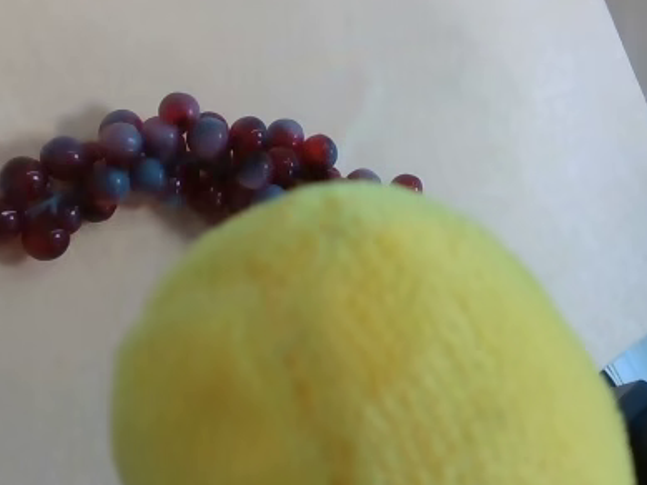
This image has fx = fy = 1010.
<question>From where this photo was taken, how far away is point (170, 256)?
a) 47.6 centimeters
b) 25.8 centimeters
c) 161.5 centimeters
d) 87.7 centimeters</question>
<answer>a)</answer>
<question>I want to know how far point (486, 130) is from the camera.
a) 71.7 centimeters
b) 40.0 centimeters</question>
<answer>a)</answer>
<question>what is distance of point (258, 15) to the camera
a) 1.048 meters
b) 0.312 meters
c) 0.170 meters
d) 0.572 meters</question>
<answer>d)</answer>
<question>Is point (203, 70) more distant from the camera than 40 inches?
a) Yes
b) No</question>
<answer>b)</answer>
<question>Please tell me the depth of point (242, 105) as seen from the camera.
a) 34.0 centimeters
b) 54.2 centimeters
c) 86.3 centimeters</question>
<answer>b)</answer>
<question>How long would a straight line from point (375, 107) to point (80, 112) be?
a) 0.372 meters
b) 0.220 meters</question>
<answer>b)</answer>
